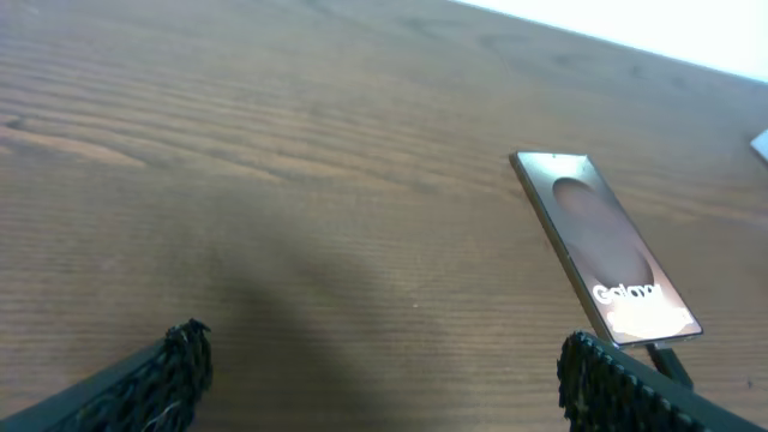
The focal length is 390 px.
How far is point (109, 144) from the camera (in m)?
0.215
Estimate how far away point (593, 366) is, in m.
0.085
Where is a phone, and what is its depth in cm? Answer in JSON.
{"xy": [639, 312], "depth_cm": 24.6}
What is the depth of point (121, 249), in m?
0.183
